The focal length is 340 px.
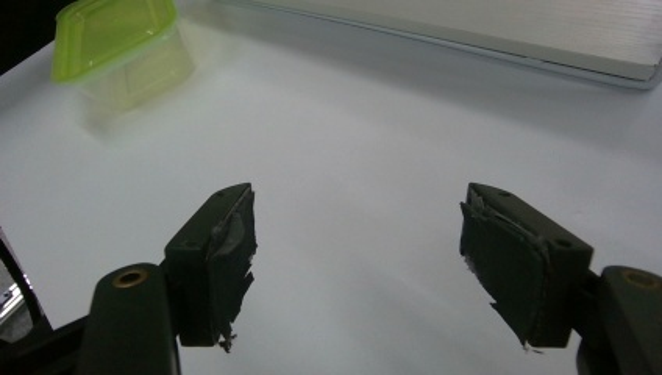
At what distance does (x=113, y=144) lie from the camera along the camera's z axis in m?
0.28

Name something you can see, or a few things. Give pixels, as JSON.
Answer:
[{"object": "green container", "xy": [116, 39]}]

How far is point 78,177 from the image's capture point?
26.8 centimetres

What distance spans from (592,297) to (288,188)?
166 millimetres

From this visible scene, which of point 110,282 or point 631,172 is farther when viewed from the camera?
point 631,172

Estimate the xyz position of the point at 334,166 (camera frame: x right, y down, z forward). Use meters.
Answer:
(0.003, -0.013, 0.211)

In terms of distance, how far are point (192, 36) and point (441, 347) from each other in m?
0.35

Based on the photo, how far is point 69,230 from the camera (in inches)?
9.41

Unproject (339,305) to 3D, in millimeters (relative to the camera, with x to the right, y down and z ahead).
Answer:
(4, 58, 165)

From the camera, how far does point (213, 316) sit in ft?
0.23

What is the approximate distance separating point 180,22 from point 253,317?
331mm

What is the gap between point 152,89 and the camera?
0.31 m

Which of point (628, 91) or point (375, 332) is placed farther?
point (628, 91)

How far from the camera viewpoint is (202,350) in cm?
17.0

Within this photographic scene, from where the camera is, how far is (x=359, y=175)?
20.2 cm

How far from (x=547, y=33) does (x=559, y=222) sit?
11.9 cm

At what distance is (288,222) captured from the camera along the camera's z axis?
19.8 centimetres
